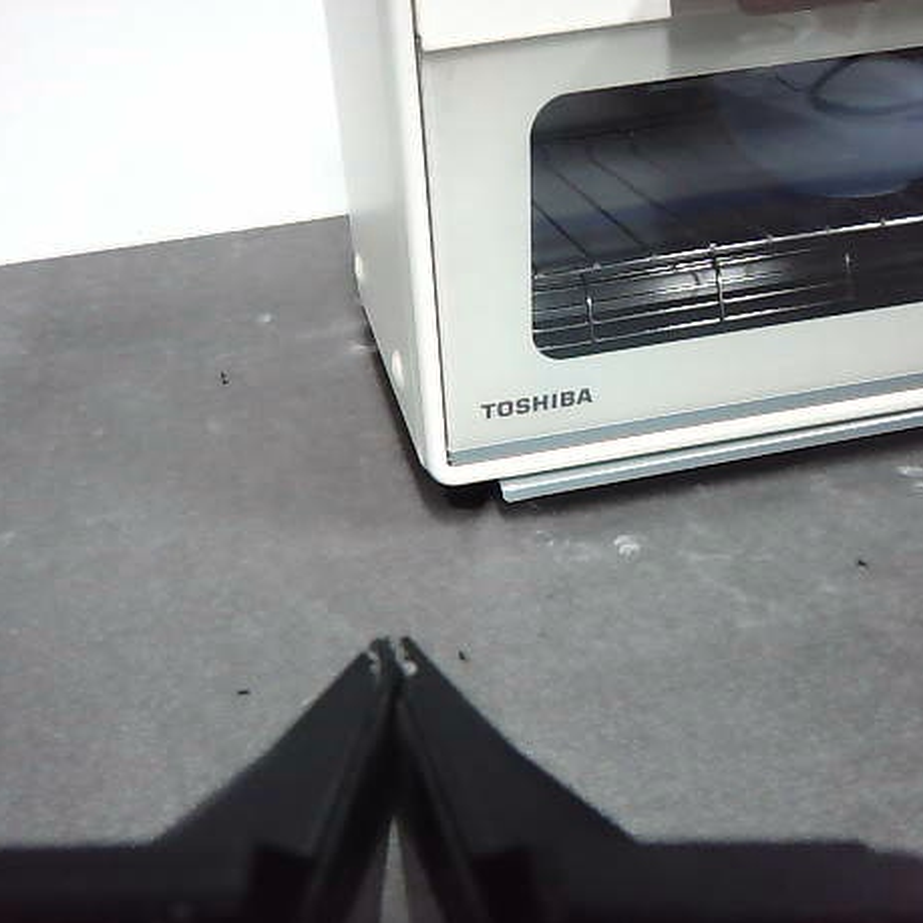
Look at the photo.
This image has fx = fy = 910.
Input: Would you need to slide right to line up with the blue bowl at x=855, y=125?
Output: yes
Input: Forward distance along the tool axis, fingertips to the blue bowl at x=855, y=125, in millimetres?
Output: About 215 millimetres.
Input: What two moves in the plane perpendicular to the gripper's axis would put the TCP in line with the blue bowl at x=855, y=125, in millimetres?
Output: Right 150 millimetres, then up 76 millimetres.
